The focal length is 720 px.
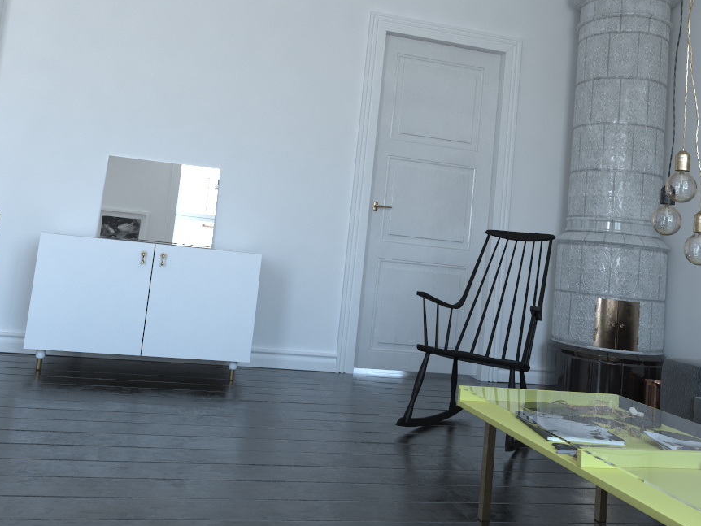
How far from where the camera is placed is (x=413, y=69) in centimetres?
499

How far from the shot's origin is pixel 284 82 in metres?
4.70

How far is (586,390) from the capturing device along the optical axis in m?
4.72

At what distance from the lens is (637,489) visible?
1.66 m

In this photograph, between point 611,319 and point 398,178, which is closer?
point 611,319

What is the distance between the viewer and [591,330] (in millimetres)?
4727

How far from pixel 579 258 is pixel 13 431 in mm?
3488

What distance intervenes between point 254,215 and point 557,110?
2384mm

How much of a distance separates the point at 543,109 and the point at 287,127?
1.93 m

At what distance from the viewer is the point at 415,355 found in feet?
16.7

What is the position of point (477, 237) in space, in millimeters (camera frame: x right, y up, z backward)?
(913, 184, -5175)

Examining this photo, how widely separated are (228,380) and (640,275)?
2662mm

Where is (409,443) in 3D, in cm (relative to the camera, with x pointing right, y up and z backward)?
(26, -78, -327)

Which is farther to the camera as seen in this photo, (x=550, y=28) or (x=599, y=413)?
(x=599, y=413)

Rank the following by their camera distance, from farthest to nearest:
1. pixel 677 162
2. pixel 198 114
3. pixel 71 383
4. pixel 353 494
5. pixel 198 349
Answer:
1. pixel 198 114
2. pixel 198 349
3. pixel 71 383
4. pixel 353 494
5. pixel 677 162

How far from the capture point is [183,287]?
159 inches

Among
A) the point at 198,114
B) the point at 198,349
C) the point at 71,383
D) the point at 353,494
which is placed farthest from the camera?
the point at 198,114

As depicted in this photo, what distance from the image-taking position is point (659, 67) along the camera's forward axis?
15.6 ft

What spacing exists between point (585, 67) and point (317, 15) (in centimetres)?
190

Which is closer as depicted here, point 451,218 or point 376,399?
point 376,399

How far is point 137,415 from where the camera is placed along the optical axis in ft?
10.6

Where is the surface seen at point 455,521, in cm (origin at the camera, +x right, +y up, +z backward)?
(33, -80, -239)

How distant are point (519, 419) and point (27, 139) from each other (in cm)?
344
